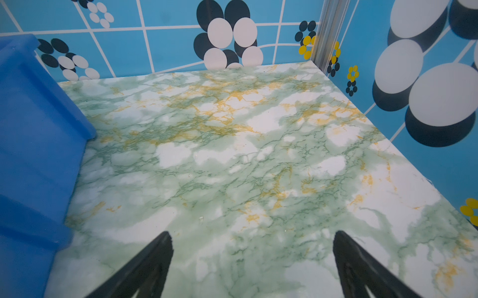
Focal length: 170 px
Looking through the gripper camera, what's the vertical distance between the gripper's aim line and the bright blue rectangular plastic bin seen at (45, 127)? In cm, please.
2.8 cm up.
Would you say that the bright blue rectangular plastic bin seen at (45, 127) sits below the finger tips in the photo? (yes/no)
No.
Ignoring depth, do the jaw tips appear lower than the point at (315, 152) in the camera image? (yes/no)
Yes.
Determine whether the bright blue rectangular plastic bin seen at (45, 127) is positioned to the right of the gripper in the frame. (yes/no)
No.
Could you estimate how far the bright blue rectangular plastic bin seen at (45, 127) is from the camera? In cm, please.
Approximately 17.1 cm.
